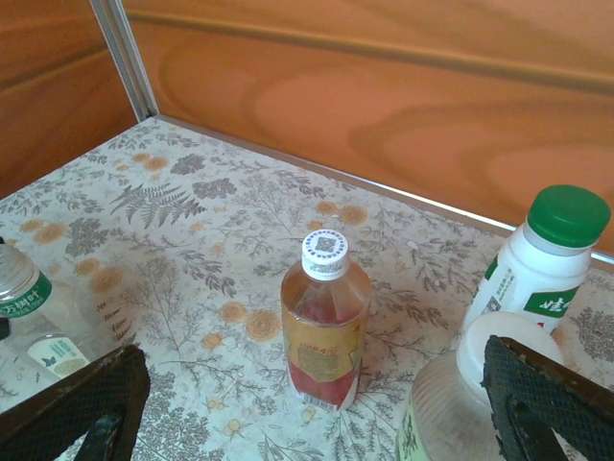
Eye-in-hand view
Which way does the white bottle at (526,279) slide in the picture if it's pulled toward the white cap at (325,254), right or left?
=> Left
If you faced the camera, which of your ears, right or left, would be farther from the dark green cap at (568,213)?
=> Right
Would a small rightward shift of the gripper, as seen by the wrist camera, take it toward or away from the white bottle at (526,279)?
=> Toward
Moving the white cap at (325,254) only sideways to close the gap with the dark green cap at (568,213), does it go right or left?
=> Right
